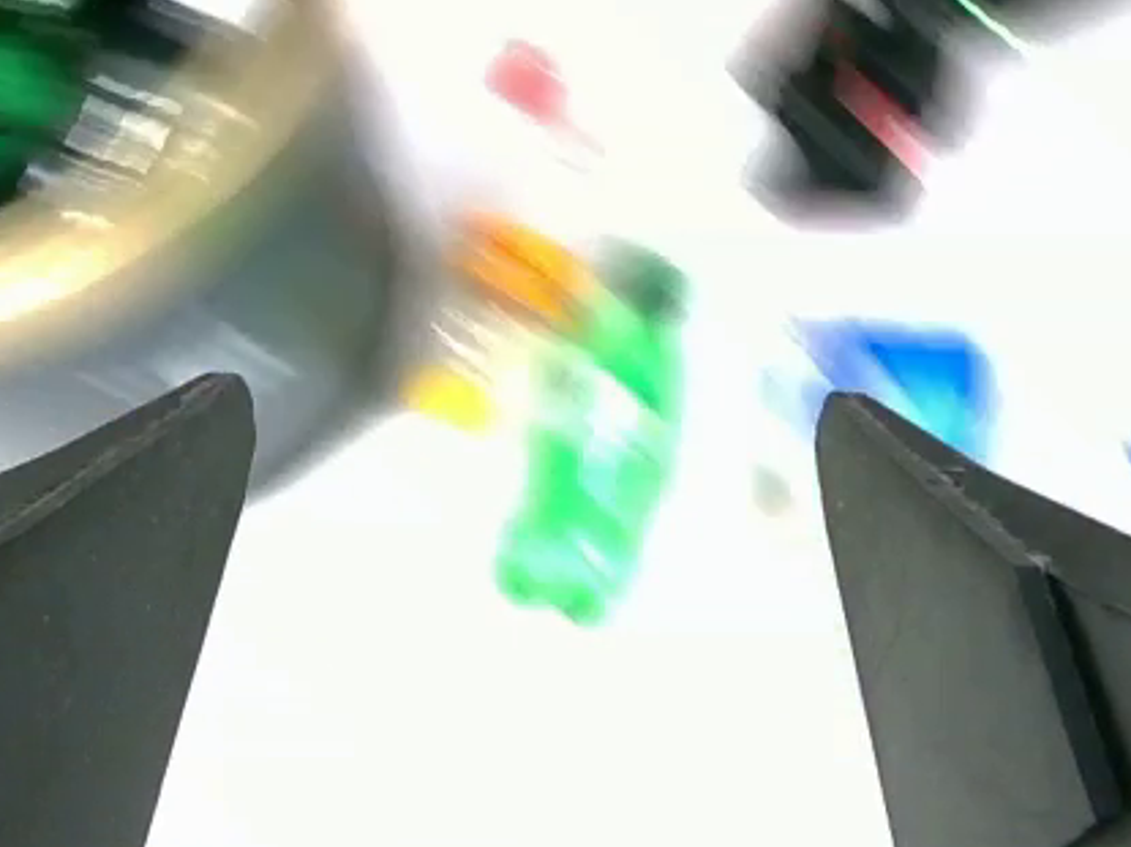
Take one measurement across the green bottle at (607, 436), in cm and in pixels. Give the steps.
Actual span ~ 5.7 cm
Opposite edges: (537, 419), (675, 453)
Span in the image = sqrt((675 - 537)**2 + (453 - 419)**2) = 142 px
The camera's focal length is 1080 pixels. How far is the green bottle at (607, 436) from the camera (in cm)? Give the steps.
Depth = focal length * actual span / span in the image = 1080 * 5.7 / 142 = 43.4 cm
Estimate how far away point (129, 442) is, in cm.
11.3
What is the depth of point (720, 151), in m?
0.535
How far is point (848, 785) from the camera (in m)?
0.437
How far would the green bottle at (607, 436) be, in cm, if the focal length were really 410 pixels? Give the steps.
Depth = focal length * actual span / span in the image = 410 * 5.7 / 142 = 16.5 cm
